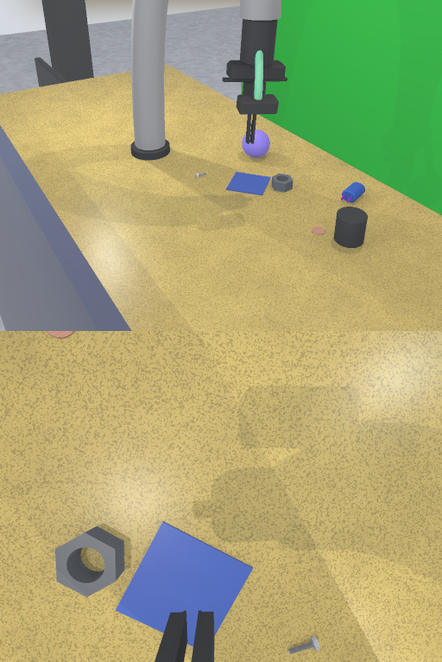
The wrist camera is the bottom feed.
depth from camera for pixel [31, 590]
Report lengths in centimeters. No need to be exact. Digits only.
20
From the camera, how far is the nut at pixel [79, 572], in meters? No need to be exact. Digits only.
0.19
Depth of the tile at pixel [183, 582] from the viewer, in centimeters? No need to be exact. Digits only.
20
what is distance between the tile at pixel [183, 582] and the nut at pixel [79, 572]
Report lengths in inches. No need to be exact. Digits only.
3
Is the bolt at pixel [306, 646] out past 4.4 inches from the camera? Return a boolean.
True
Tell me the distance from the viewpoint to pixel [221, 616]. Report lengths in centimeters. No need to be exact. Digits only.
21
